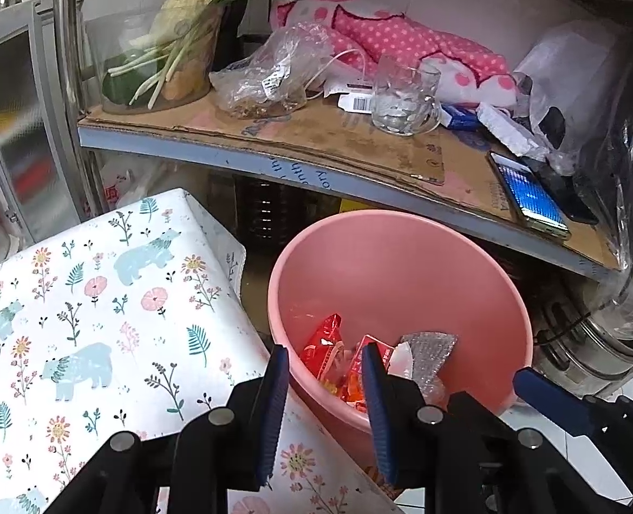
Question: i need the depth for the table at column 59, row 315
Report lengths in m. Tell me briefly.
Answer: The estimated depth of the table at column 59, row 315 from the camera is 0.209 m.

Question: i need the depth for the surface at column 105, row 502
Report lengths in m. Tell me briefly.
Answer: The estimated depth of the surface at column 105, row 502 from the camera is 0.044 m.

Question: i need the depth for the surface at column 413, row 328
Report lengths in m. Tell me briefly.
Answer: The estimated depth of the surface at column 413, row 328 from the camera is 0.393 m.

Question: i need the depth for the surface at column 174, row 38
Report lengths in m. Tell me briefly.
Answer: The estimated depth of the surface at column 174, row 38 from the camera is 0.342 m.

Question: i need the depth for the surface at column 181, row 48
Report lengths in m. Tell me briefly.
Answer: The estimated depth of the surface at column 181, row 48 from the camera is 0.359 m.

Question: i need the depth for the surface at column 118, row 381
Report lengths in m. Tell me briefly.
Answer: The estimated depth of the surface at column 118, row 381 from the camera is 0.186 m.

